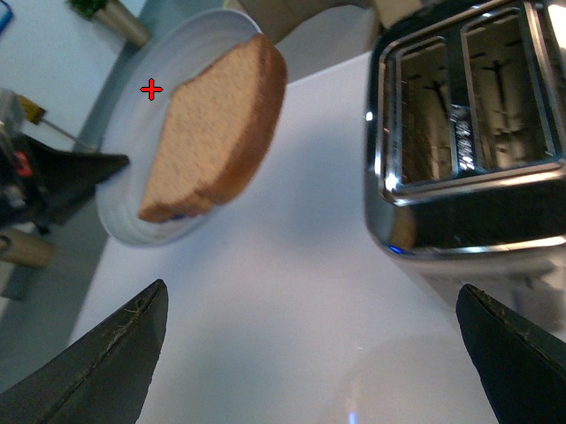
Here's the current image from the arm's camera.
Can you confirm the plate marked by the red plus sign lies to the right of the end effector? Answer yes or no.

no

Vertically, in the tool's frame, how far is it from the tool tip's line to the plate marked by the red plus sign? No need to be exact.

A correction of 1cm up.

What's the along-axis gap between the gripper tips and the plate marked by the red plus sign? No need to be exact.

Around 26cm forward.

